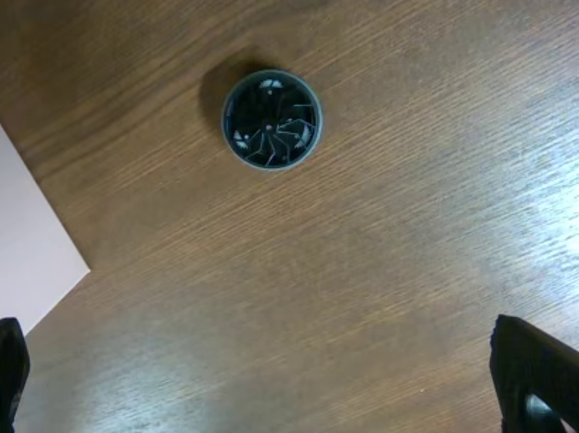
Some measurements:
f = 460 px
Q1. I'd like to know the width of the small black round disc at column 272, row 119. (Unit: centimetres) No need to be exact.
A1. 5

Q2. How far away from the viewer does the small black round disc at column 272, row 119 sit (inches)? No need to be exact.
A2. 9

